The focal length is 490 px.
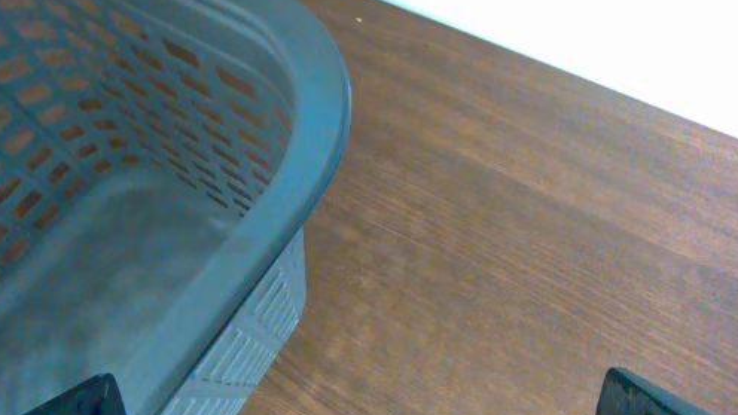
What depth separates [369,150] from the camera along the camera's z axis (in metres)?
0.499

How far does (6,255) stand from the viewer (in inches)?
15.64

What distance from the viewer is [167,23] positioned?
233 mm

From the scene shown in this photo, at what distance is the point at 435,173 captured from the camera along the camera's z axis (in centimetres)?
48.6

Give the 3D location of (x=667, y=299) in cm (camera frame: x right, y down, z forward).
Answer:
(26.5, 8.2, 42.4)

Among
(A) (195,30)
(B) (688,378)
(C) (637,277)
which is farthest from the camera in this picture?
(C) (637,277)

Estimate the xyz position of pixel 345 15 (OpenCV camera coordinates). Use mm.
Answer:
(-27, -226, 579)

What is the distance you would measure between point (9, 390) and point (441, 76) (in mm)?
494

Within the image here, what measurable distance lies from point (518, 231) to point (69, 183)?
0.409 m

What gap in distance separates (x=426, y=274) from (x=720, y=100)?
1.110ft

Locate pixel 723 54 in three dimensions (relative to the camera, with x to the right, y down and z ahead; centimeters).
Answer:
(32.0, -13.8, 43.9)

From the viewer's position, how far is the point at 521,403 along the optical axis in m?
0.391

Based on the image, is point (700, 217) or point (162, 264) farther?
point (700, 217)

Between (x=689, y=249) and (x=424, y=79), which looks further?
(x=424, y=79)

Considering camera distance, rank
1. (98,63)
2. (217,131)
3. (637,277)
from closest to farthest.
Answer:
(217,131), (98,63), (637,277)

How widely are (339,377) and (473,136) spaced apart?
27.4 cm

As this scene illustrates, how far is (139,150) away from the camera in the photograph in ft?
1.438

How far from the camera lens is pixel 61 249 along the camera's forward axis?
422 mm

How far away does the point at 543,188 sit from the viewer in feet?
1.559

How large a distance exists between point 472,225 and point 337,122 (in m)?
0.317

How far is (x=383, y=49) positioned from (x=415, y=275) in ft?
0.882

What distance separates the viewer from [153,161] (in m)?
0.443

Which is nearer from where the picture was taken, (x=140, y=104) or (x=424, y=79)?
(x=140, y=104)
